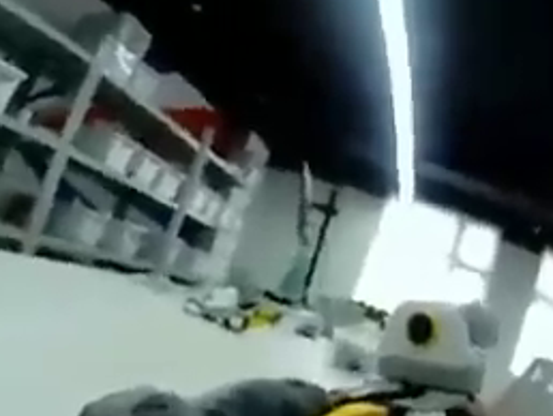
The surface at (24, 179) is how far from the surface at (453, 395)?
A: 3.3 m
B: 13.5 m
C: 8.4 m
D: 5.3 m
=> A
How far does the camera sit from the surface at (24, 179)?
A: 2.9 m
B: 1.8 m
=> A
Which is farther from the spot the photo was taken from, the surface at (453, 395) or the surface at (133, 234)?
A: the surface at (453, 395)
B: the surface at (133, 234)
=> B
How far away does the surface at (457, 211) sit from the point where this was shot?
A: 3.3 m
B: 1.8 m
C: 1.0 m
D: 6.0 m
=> D
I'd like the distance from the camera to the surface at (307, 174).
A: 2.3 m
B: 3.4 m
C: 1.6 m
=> A
